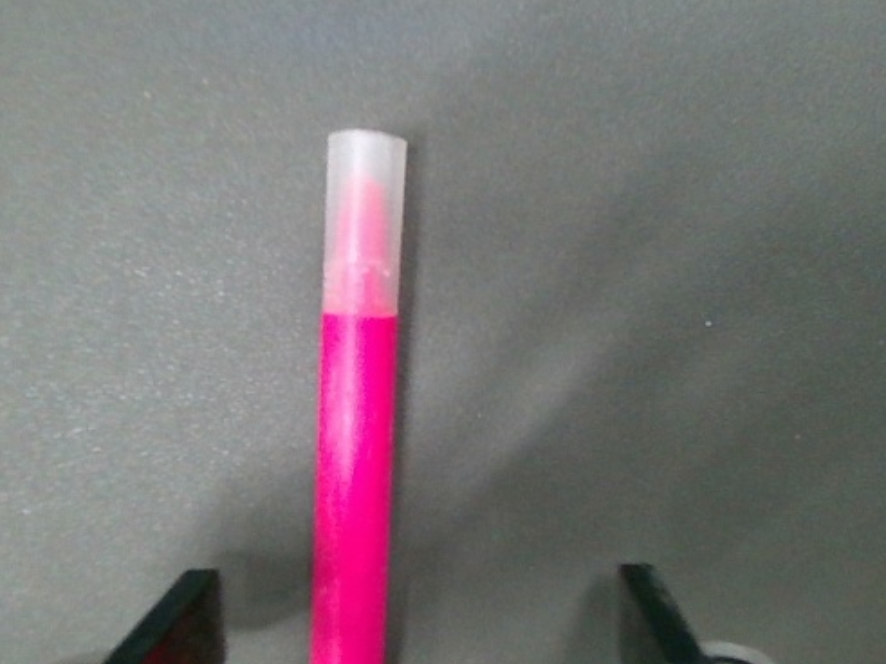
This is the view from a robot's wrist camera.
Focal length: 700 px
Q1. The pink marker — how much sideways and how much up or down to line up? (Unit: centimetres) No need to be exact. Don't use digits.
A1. left one centimetre; up four centimetres

